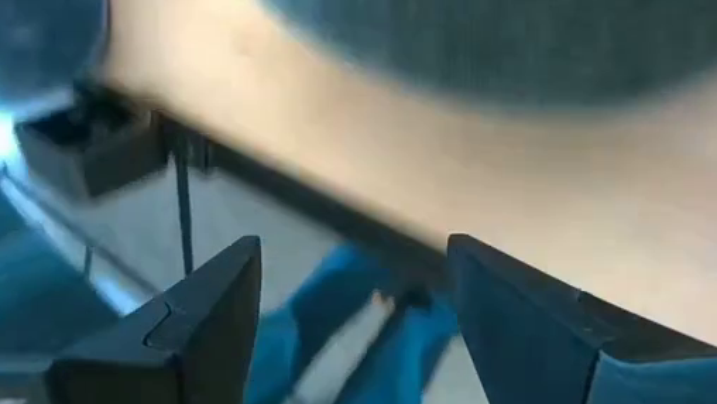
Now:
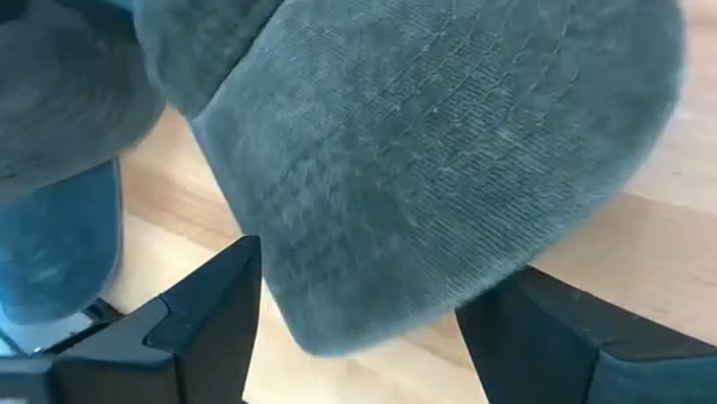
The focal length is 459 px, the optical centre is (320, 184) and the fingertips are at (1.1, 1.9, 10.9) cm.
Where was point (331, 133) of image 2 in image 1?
out of view
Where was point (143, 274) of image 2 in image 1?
[137, 32]
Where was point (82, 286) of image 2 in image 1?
[69, 53]
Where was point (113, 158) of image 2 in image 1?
out of view
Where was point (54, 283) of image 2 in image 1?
[35, 49]
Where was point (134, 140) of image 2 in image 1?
out of view
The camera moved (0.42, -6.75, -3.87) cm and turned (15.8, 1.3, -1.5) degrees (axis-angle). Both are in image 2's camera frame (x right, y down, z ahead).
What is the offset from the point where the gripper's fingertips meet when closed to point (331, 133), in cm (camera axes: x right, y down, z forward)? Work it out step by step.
In image 1: out of view, so can't triangulate
Depth by eye ≈ 11.9 cm
Right of the camera = (x - centre x) · depth / focal length = (331 - 320) · 11.9 / 459 = 0.3 cm
Down from the camera = (y - centre y) · depth / focal length = (133 - 184) · 11.9 / 459 = -1.3 cm
From the fingertips = (right, down, depth) - fingertips = (0.3, -1.3, 11.9) - (1.1, 1.9, 10.9) = (-0.8, -3.2, 1.0) cm
Between the fingers? no
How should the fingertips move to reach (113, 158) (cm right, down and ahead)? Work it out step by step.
In image 1: out of view, so can't triangulate
Depth by eye ≈ 23.9 cm
Right of the camera = (x - centre x) · depth / focal length = (113 - 320) · 23.9 / 459 = -10.8 cm
Down from the camera = (y - centre y) · depth / focal length = (158 - 184) · 23.9 / 459 = -1.4 cm
From the fingertips = (right, down, depth) - fingertips = (-10.8, -1.4, 23.9) - (1.1, 1.9, 10.9) = (-11.9, -3.3, 13.0) cm
Between the fingers? no
